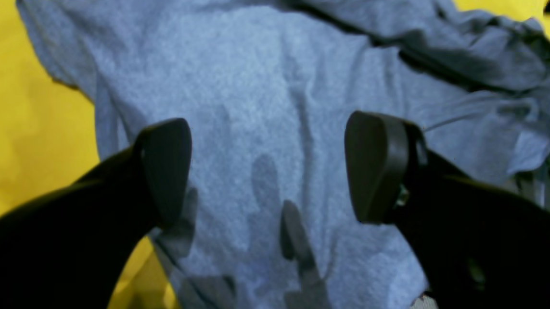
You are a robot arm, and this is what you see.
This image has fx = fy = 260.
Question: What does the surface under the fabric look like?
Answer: It is a bright yellow surface.

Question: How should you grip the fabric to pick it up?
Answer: Pinch a raised fold or edge.

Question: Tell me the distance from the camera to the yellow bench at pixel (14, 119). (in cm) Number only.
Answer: 20.8

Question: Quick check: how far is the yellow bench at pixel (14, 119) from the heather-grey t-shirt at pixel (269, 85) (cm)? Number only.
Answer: 21.5

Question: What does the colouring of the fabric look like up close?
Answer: It has a mottled, heathered blue-grey look with fine lighter and darker flecks.

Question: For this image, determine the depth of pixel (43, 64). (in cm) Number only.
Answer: 21.9

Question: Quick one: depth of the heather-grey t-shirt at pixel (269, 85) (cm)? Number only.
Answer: 25.7

